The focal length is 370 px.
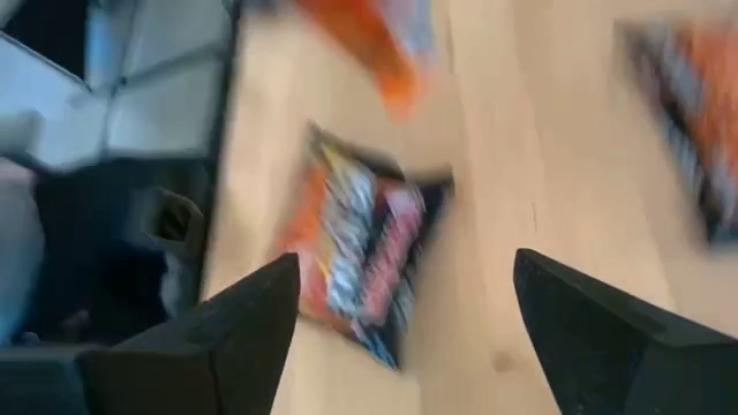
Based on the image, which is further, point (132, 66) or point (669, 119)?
point (132, 66)

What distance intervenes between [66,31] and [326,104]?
2.632 metres

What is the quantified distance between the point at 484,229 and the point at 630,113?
0.117 m

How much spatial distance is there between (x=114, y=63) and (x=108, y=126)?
0.449 m

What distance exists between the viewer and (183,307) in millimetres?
312

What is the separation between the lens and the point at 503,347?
0.713ft

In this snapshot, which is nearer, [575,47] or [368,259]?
[368,259]

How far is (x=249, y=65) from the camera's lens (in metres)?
0.400

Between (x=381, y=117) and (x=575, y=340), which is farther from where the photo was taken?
(x=381, y=117)

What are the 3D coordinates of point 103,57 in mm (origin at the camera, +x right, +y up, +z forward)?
(-1540, 879, 2163)

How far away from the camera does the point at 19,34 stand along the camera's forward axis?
1881mm

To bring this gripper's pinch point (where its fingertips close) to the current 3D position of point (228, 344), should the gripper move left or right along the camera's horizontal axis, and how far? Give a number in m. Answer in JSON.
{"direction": "left", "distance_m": 0.033}

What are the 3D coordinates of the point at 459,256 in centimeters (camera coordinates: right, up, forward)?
(6.1, -3.2, 24.5)

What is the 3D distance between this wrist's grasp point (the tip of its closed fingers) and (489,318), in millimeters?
141

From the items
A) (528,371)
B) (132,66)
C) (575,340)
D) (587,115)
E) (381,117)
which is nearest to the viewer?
(575,340)

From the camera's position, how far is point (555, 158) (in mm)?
243

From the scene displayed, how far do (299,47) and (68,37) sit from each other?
2545 millimetres

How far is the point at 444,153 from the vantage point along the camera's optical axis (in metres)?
0.275

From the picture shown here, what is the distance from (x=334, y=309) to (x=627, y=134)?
212 millimetres

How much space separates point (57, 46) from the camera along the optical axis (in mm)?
2052

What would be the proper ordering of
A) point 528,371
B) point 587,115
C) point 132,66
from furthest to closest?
point 132,66
point 587,115
point 528,371

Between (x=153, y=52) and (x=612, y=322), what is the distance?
233.7 centimetres

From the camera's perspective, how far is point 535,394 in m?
0.203

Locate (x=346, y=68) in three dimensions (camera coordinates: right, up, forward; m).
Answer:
(-0.019, 0.128, 0.343)

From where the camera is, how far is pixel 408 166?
0.283 metres

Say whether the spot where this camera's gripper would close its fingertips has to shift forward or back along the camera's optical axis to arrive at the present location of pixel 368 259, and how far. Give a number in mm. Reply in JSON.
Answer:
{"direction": "forward", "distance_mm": 126}

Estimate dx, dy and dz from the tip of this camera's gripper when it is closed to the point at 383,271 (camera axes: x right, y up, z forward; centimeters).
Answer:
(0.0, -2.1, 12.3)
